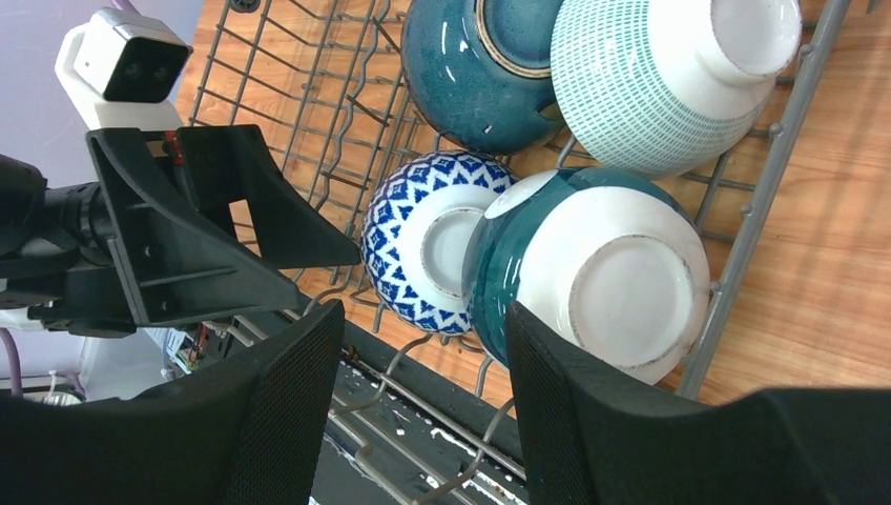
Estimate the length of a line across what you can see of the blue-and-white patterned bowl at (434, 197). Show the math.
Physical size ≈ 10.0 cm
Opposite edges: (404, 319), (454, 150)
Apparent size = √((454 − 404)² + (319 − 150)²) = 176 px
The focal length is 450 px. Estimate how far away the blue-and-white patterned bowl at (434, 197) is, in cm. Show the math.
Distance = focal length × physical size ÷ apparent size = 450 × 10.0 ÷ 176 = 25.6 cm
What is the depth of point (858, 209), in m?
0.209
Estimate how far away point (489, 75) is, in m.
0.224
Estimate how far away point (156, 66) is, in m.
0.248
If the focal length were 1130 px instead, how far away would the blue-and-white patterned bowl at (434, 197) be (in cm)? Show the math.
Distance = focal length × physical size ÷ apparent size = 1130 × 10.0 ÷ 176 = 64.2 cm
